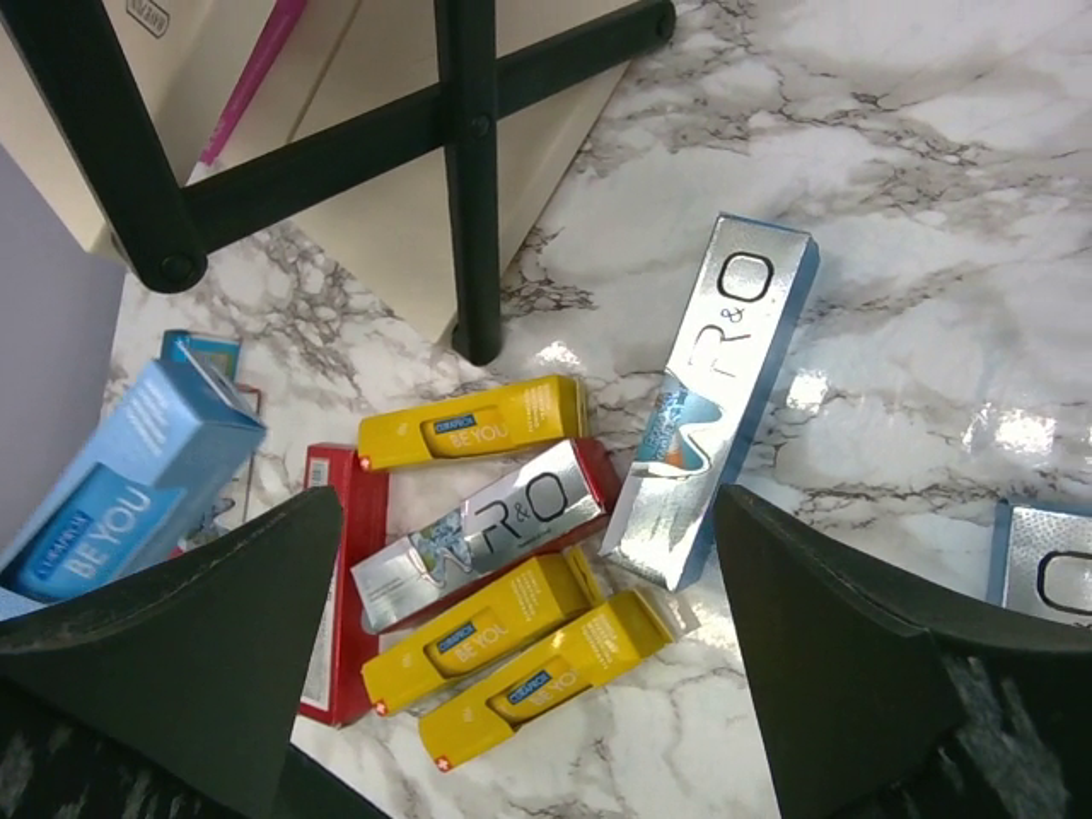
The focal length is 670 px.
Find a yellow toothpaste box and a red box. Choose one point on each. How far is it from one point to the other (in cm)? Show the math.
Yellow toothpaste box: pixel (548, 589), depth ≈ 37.8 cm
Red box: pixel (335, 698), depth ≈ 44.7 cm
Difference in the image plane ≈ 17.1 cm
Depth difference = 44.7 - 37.8 = 6.9 cm
Distance = sqrt(difference in the image plane^2 + depth difference^2) = sqrt(17.1^2 + 6.9^2) = 18.4 cm
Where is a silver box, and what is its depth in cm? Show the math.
Pixel: (756, 273)
Edge pixels: (649, 578), (773, 226)
Apparent span = sqrt((773 - 649)^2 + (578 - 226)^2) = 373 px
Real span ≈ 18.3 cm
Depth = focal length * real span / apparent span = 670 * 18.3 / 373 = 32.9 cm
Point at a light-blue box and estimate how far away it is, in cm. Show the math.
Pixel: (157, 461)
Edge pixels: (70, 465), (173, 546)
Apparent span = sqrt((173 - 70)^2 + (546 - 465)^2) = 131 px
Real span ≈ 4.8 cm
Depth = focal length * real span / apparent span = 670 * 4.8 / 131 = 24.5 cm
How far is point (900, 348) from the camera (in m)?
0.324
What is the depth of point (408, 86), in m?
0.464
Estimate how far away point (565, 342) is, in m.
0.419
